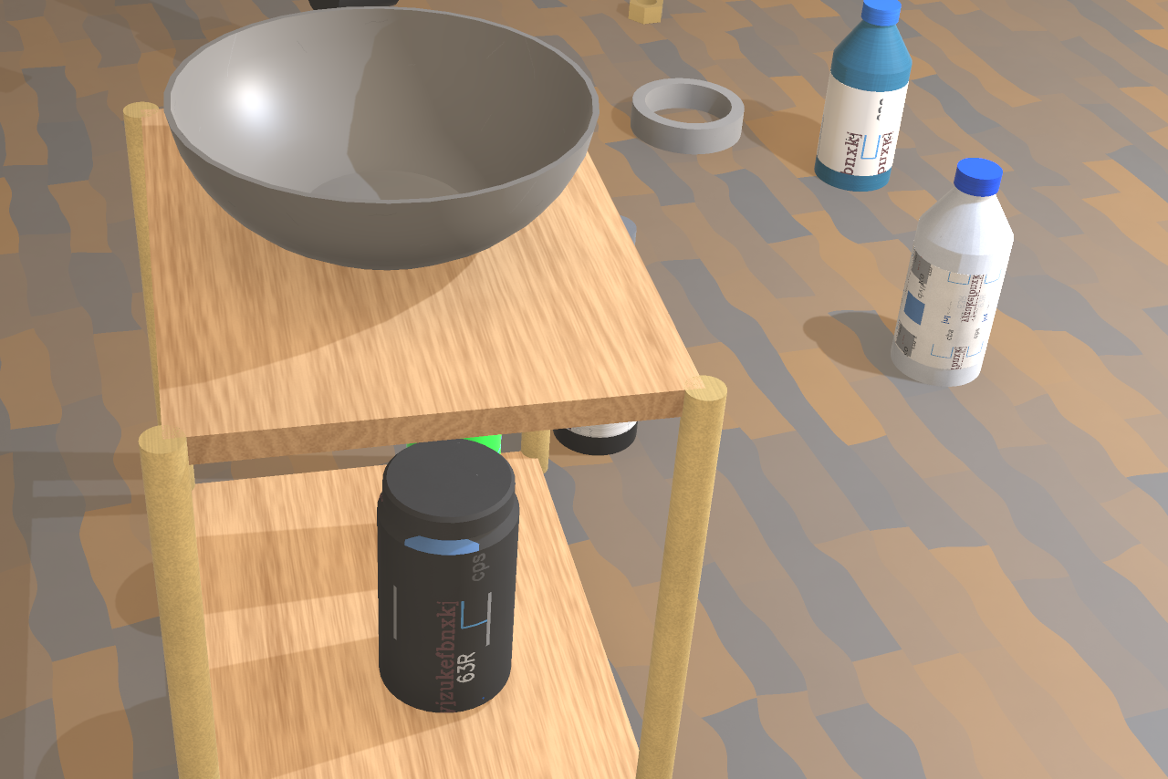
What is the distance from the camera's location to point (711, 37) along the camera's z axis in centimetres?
161.9

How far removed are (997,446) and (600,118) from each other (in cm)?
51.9

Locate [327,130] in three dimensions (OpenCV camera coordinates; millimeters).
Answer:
(-127, -128, 822)

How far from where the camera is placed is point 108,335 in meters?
1.16

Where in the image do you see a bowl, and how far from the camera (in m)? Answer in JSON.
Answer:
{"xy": [381, 131], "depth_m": 0.830}

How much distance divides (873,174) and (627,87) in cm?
26.3

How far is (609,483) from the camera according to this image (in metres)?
1.06

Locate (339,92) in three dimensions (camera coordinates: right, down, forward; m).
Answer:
(-0.122, -0.148, 0.828)

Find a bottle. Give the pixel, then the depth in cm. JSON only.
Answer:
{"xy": [864, 101], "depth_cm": 134.1}

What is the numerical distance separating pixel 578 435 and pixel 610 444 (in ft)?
0.07

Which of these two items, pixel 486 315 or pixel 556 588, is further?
pixel 556 588

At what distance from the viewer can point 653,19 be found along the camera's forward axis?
5.368 feet

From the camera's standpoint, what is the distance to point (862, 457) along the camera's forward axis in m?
1.10

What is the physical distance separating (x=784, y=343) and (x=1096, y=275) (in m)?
0.28

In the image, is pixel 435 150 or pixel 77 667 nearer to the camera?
pixel 435 150

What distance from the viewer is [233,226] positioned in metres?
0.77

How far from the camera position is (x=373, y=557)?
968mm

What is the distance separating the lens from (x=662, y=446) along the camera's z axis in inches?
43.06
